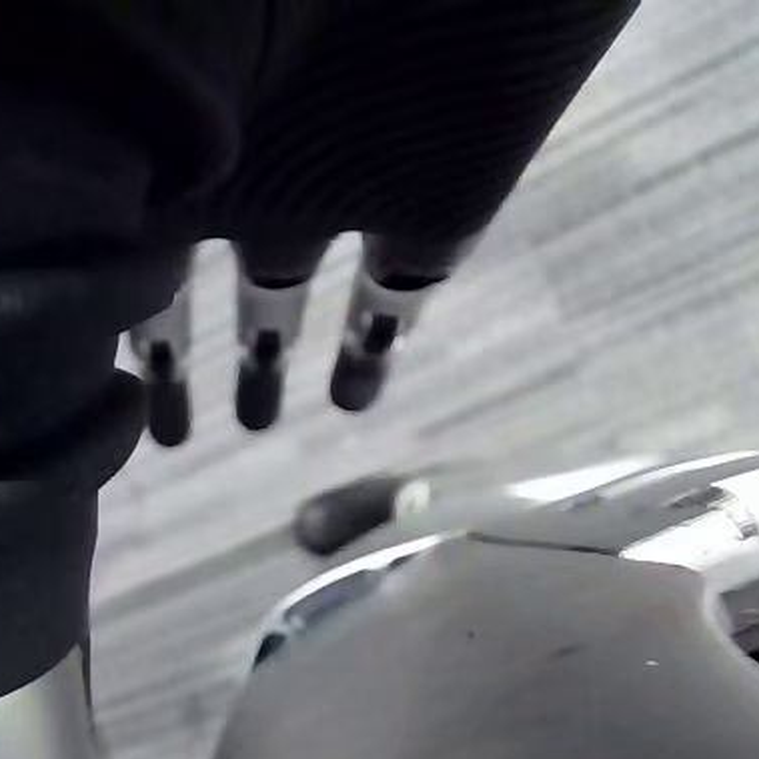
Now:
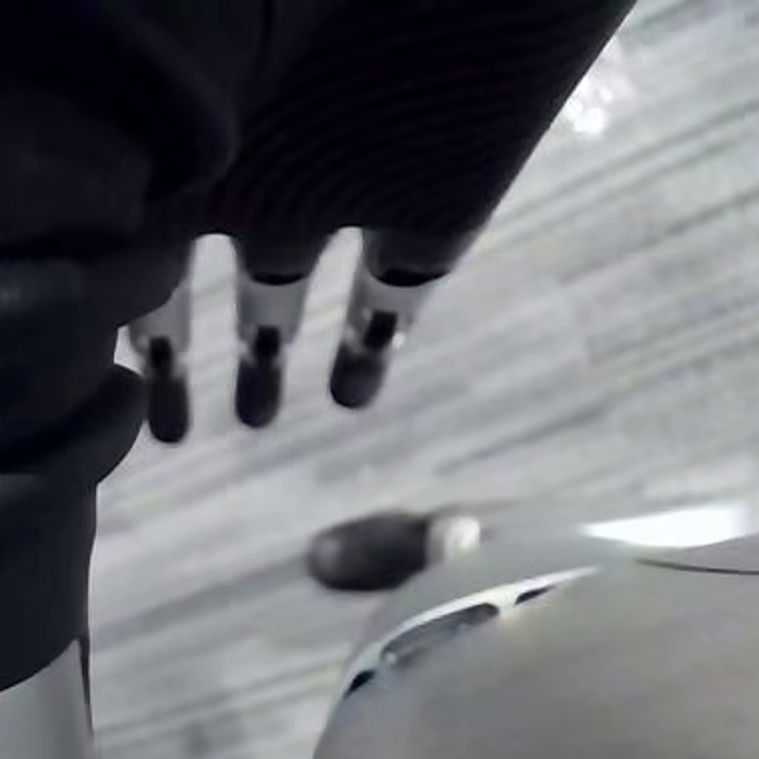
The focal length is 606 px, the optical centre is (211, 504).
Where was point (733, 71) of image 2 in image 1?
[692, 31]
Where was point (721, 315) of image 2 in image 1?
[688, 269]
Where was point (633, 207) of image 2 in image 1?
[598, 169]
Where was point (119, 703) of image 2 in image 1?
[121, 676]
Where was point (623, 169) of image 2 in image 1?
[587, 132]
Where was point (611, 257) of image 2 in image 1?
[579, 218]
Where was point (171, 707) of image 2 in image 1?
[170, 677]
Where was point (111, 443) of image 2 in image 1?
on the gripper
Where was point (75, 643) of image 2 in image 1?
on the gripper
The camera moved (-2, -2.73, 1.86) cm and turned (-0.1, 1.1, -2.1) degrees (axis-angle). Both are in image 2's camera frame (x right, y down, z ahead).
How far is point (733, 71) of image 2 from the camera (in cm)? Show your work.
In image 1: (692, 31)
Lens distortion: too large to triangulate
Depth: about 48.5 cm
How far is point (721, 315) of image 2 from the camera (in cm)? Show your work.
In image 1: (688, 269)
Lens distortion: small
With the camera's turn undone = (688, 269) rotated by (0.1, -1.1, 2.1) degrees = (678, 288)
Shift in x = 678 - 721 = -43 px
Pixels from centre = 678 - 211 = 467 px
Depth = (focal length * move right - pixels from centre * move ahead) / shift = (606 * (-2) - 467 * 1.86) / (-43) = (-1212 - 868.62) / (-43) = -2080.62 / (-43) = 48.4 cm
